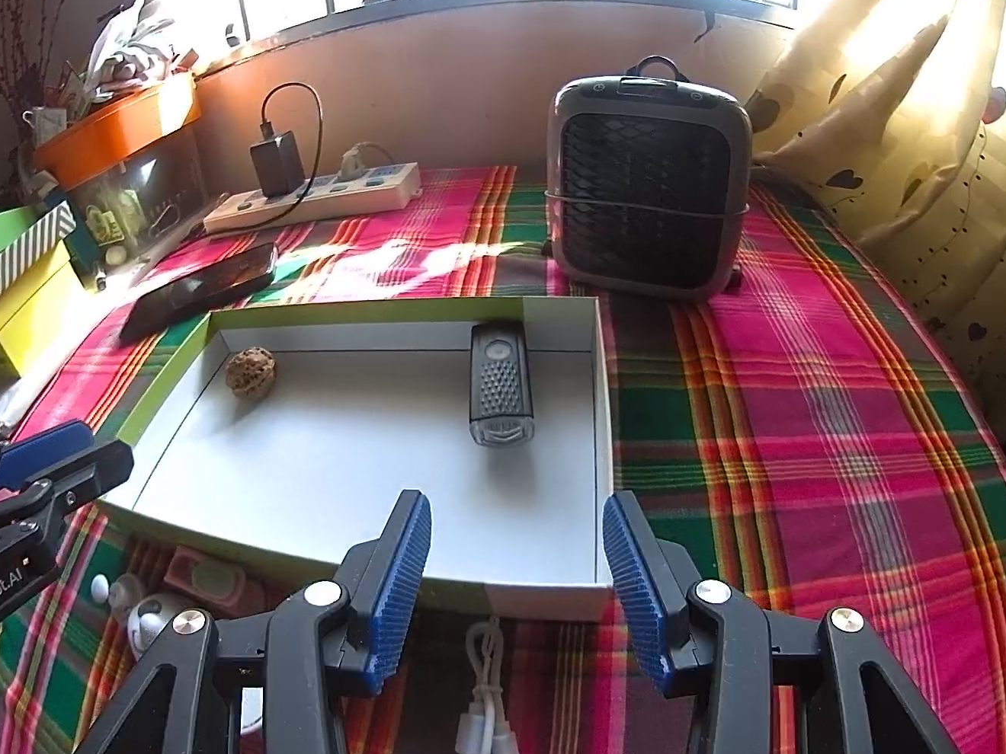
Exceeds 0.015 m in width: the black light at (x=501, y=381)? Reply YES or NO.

YES

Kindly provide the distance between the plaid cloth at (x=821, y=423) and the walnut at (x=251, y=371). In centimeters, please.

30

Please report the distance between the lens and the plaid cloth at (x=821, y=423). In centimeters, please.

20

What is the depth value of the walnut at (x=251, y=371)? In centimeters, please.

22

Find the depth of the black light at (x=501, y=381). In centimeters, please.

20

